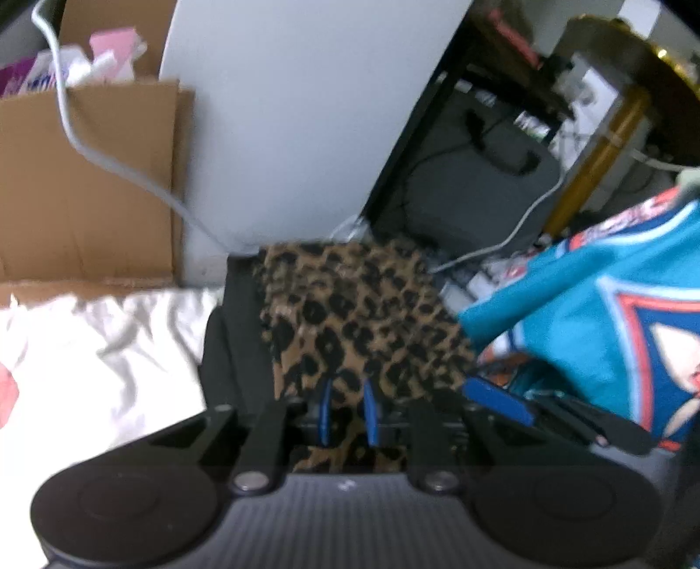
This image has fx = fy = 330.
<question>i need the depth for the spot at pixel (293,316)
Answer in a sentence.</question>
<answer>The depth of the spot at pixel (293,316) is 228 mm.</answer>
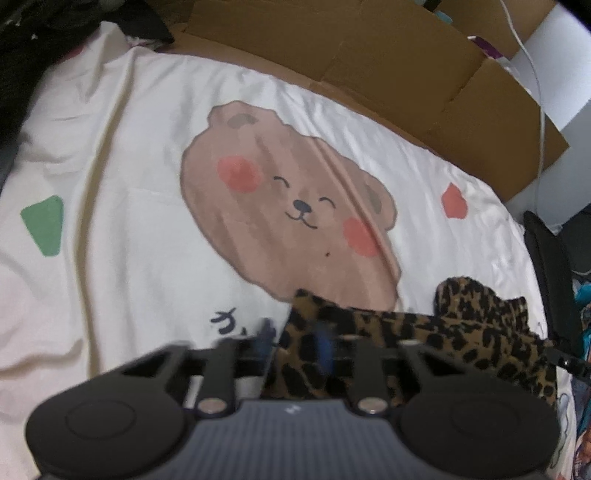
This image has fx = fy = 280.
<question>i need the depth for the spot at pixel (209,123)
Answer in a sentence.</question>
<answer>The depth of the spot at pixel (209,123) is 223 mm.</answer>
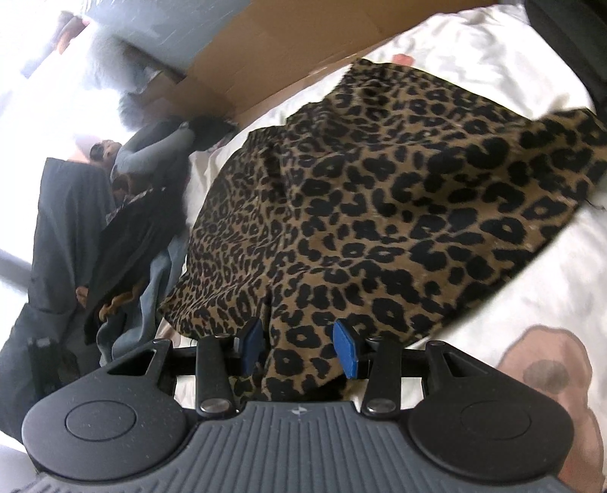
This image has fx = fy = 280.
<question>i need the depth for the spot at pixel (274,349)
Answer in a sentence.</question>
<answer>The depth of the spot at pixel (274,349) is 222 mm.</answer>
